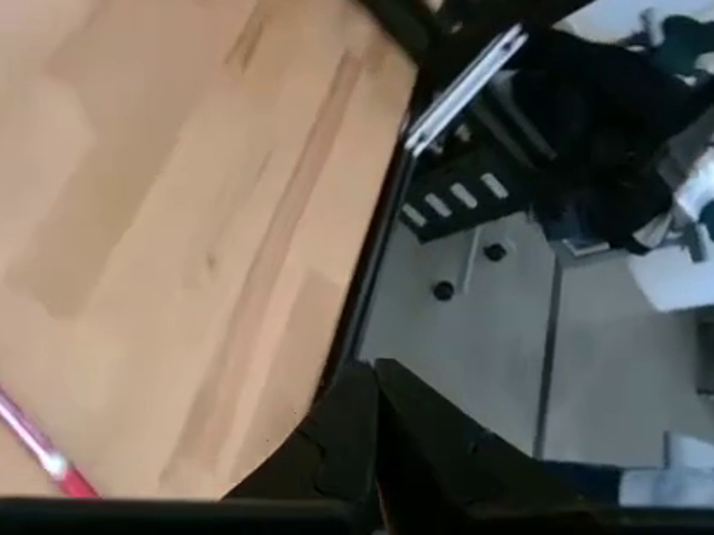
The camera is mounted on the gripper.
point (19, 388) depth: 0.289 meters
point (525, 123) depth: 0.721 meters
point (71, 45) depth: 0.360 meters
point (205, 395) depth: 0.369 meters
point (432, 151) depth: 0.724 meters
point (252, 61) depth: 0.477 meters
